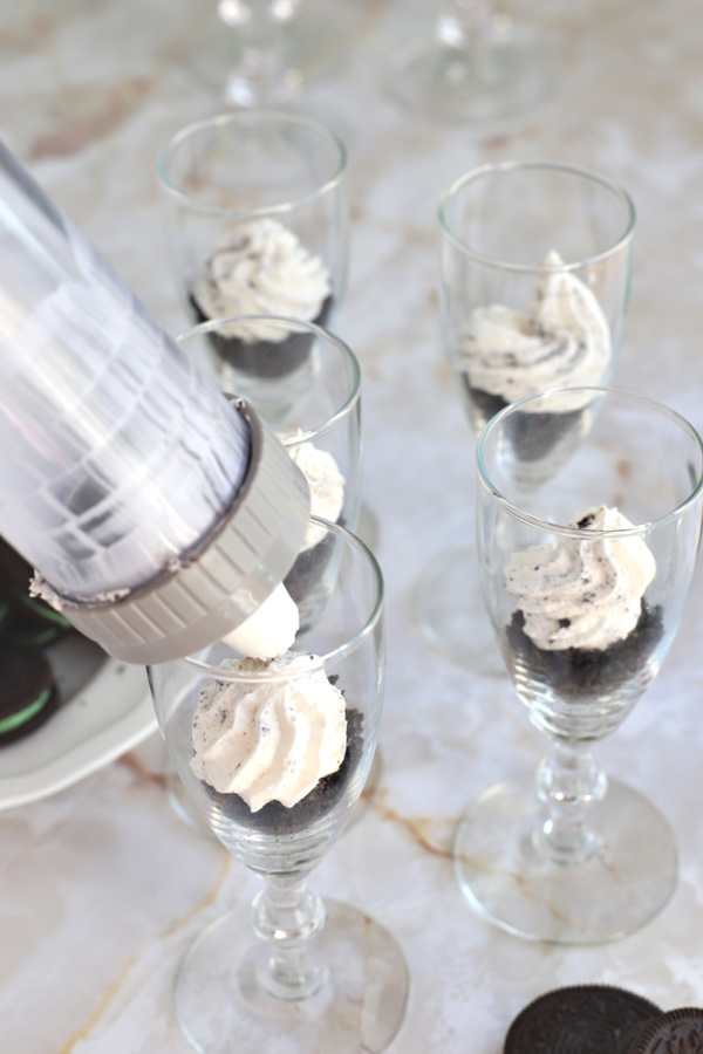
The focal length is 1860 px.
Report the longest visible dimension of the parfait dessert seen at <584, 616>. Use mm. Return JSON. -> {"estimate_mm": 53}
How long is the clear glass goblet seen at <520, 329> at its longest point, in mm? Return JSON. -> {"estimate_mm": 143}
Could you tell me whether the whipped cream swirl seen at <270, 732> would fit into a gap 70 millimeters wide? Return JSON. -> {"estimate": true}
